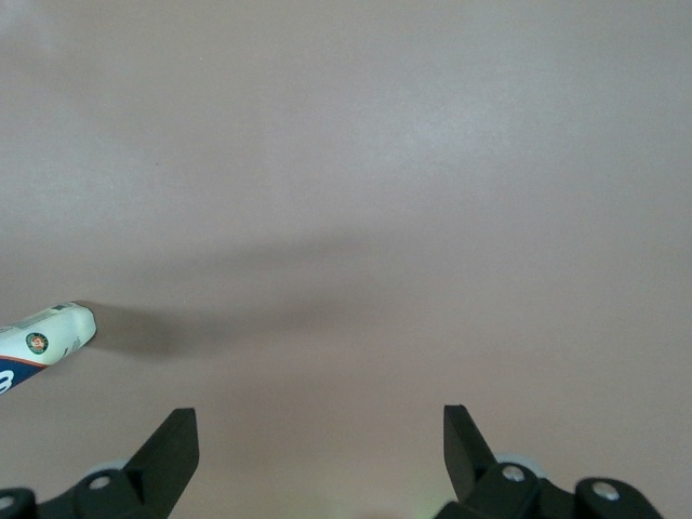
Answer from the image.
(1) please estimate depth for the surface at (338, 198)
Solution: 58.7 centimeters.
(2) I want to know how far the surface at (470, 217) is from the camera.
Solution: 58.1 centimeters.
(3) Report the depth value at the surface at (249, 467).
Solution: 67.8 centimeters.
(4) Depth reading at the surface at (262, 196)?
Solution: 59.3 centimeters.
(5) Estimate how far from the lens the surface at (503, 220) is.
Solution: 57.9 centimeters.
